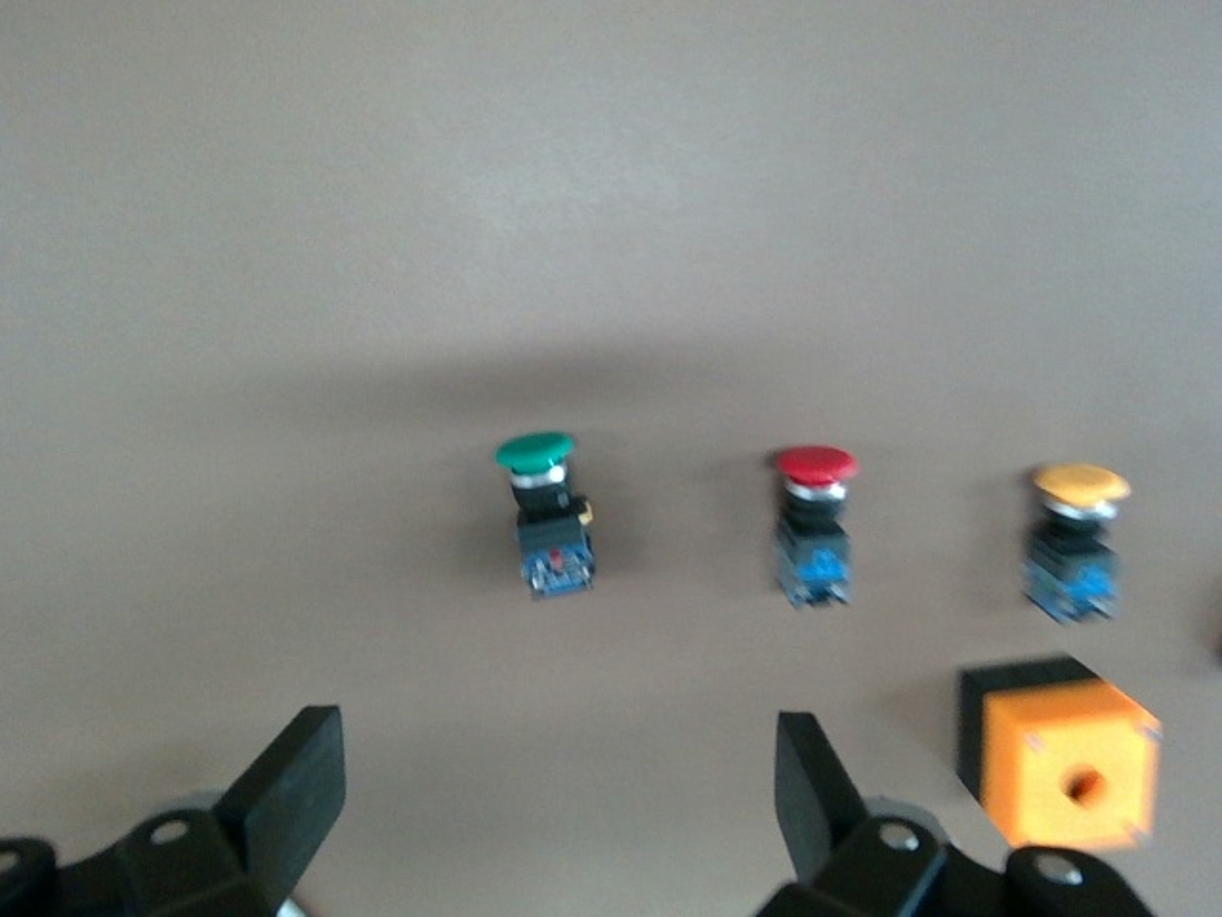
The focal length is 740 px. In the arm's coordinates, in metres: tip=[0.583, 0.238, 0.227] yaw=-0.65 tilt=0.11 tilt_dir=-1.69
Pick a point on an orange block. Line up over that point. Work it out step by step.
Orange block: at (1060, 755)
Spot straight below the gripper: (566, 492)
Error right in the picture ≈ 0.253 m
Error up in the picture ≈ -0.138 m
Picture right, in the arm's axes = (cos(yaw), sin(yaw)) = (cos(-0.65), sin(-0.65)) = (0.796, -0.605)
Picture up, in the arm's axes = (-sin(yaw), cos(yaw)) = (0.605, 0.796)
Move = error right * picture right + error up * picture up = 0.253 * (0.796, -0.605) + (-0.138) * (0.605, 0.796) = (0.118, -0.263) m
New position = tip + move = (0.583, 0.238) + (0.118, -0.263) = (0.701, -0.025) m
Length of the move = sqrt(0.118^2 + (-0.263)^2) = 0.288 m
Lined up before the move (within 0.02 m)? 0.288 >= 0.02, so no
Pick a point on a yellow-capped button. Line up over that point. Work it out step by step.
Yellow-capped button: at (1074, 539)
Spot straight below the gripper: (566, 492)
Error right in the picture ≈ 0.268 m
Error up in the picture ≈ -0.030 m
Picture right, in the arm's axes = (cos(yaw), sin(yaw)) = (cos(-0.65), sin(-0.65)) = (0.796, -0.605)
Picture up, in the arm's axes = (-sin(yaw), cos(yaw)) = (0.605, 0.796)
Move = error right * picture right + error up * picture up = 0.268 * (0.796, -0.605) + (-0.030) * (0.605, 0.796) = (0.195, -0.186) m
New position = tip + move = (0.583, 0.238) + (0.195, -0.186) = (0.778, 0.052) m
Length of the move = sqrt(0.195^2 + (-0.186)^2) = 0.269 m
Lined up before the move (within 0.02 m)? 0.269 >= 0.02, so no
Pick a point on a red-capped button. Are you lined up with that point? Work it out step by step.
Red-capped button: at (816, 520)
Spot straight below the gripper: (566, 492)
Error right in the picture ≈ 0.126 m
Error up in the picture ≈ -0.015 m
Picture right, in the arm's axes = (cos(yaw), sin(yaw)) = (cos(-0.65), sin(-0.65)) = (0.796, -0.605)
Picture up, in the arm's axes = (-sin(yaw), cos(yaw)) = (0.605, 0.796)
Move = error right * picture right + error up * picture up = 0.126 * (0.796, -0.605) + (-0.015) * (0.605, 0.796) = (0.091, -0.088) m
New position = tip + move = (0.583, 0.238) + (0.091, -0.088) = (0.674, 0.150) m
Length of the move = sqrt(0.091^2 + (-0.088)^2) = 0.127 m
Lined up (within 0.02 m)? 0.127 >= 0.02, so no
